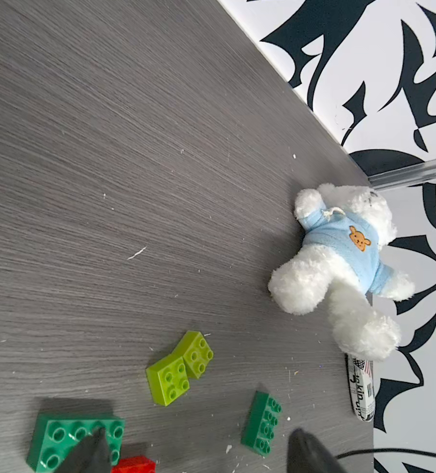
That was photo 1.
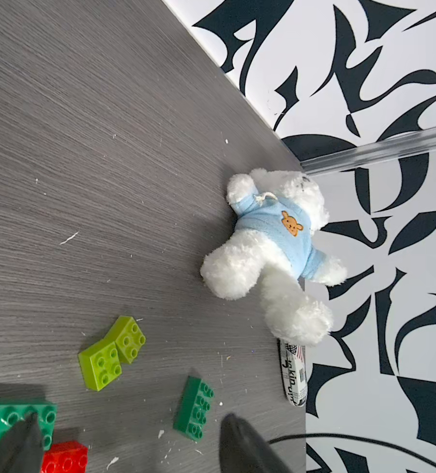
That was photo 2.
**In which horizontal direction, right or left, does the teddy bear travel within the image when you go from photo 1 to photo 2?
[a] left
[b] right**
[a] left

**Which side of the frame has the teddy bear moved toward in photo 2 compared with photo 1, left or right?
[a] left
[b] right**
[a] left

